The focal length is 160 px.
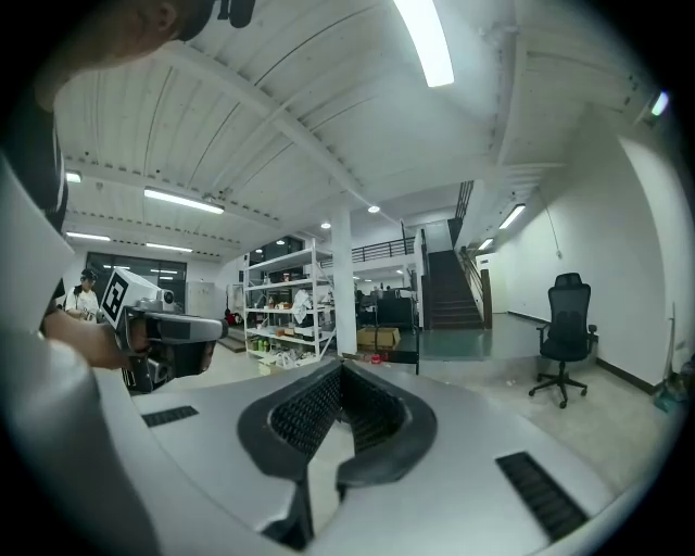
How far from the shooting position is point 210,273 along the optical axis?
190.61 inches

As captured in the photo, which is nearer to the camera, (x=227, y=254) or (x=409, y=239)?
(x=227, y=254)

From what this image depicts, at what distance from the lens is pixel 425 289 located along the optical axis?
361.8 cm

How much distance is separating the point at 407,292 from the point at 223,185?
4.430m

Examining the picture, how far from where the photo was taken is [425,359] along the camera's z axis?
6.244ft

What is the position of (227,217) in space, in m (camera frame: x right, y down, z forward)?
(-2.458, -1.349, 2.908)

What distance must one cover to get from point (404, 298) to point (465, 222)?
2.867 meters

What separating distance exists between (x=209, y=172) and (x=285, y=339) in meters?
2.647

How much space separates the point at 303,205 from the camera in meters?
2.867

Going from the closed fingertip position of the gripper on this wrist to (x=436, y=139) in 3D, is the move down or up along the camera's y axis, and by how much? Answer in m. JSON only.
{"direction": "up", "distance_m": 1.705}

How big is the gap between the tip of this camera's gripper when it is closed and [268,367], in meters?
2.532

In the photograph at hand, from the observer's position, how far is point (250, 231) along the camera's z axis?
371.6 centimetres

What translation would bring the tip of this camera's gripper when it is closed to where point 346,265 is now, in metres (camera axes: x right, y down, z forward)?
(0.045, -0.302, 2.402)

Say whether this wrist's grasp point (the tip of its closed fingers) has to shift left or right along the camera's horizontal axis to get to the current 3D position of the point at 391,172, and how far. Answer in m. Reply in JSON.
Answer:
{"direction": "right", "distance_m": 0.681}

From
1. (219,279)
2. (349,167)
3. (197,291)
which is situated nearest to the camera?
(349,167)

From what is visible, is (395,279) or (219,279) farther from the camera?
(395,279)

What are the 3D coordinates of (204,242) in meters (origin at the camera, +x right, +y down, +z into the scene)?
(-4.054, -1.135, 3.866)

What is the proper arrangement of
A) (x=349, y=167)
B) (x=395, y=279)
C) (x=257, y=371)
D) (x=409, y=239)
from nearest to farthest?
(x=349, y=167) → (x=257, y=371) → (x=409, y=239) → (x=395, y=279)

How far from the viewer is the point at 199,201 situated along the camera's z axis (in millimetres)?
1650

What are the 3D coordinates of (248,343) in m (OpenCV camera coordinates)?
(-1.956, 1.261, 2.953)

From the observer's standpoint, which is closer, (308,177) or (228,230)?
(308,177)

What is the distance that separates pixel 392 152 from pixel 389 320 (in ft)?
10.436

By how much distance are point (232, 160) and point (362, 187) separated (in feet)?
6.150

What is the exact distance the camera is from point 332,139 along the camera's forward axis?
1497 millimetres

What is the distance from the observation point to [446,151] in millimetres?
1556

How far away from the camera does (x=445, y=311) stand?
3.787 metres

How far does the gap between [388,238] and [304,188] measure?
672.4cm
